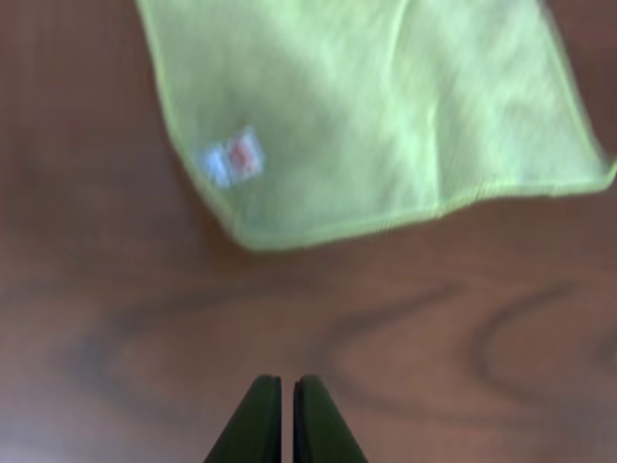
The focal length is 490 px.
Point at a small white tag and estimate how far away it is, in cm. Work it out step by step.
Location: (231, 161)
Edge pixels: (209, 176), (260, 146)
Size in the image = sqrt((260 - 209)^2 + (176 - 146)^2) = 59 px
Real size ≈ 3.3 cm
Depth = focal length * real size / size in the image = 490 * 3.3 / 59 = 27.4 cm
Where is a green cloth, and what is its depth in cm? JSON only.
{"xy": [378, 62], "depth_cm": 29.8}
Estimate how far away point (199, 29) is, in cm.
27.5
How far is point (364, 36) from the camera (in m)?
0.301
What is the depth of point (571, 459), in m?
0.276
